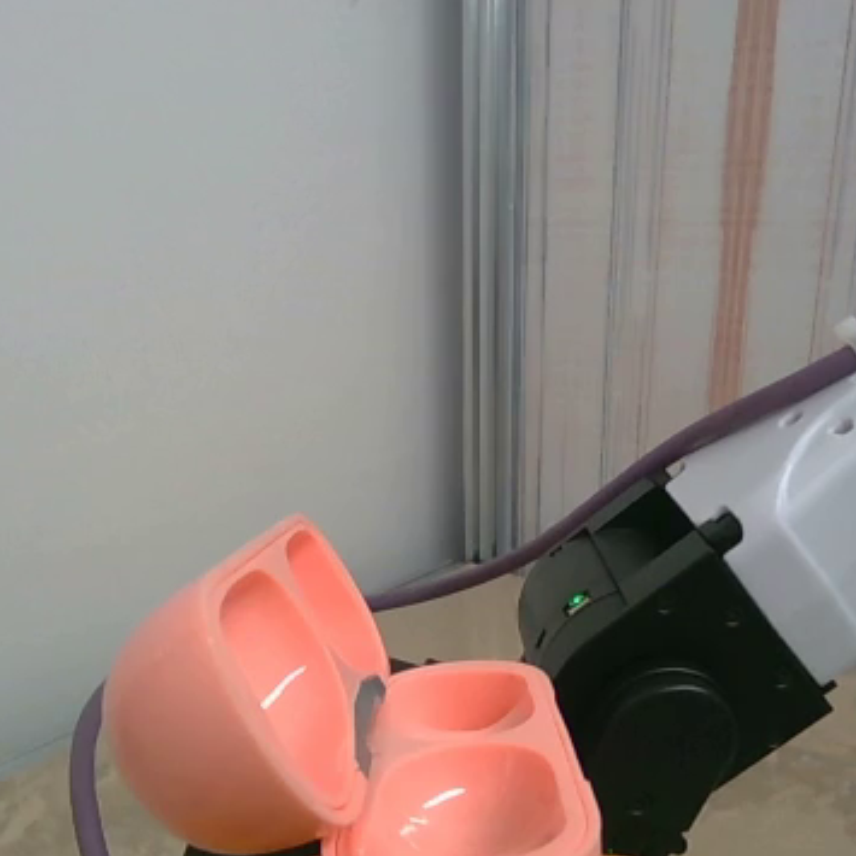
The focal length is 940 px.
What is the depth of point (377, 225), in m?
0.891
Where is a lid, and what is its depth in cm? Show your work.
Pixel: (227, 707)
Endpoints: (181, 594), (339, 825)
Size in pixels = sqrt((339 - 181)**2 + (825 - 594)**2) = 280 px
True size ~ 2.0 cm
Depth = focal length * true size / size in pixels = 940 * 2.0 / 280 = 6.7 cm
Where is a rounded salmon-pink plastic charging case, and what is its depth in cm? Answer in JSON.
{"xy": [459, 847], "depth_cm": 7.3}
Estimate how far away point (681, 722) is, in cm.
22.5
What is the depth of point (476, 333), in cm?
95.8
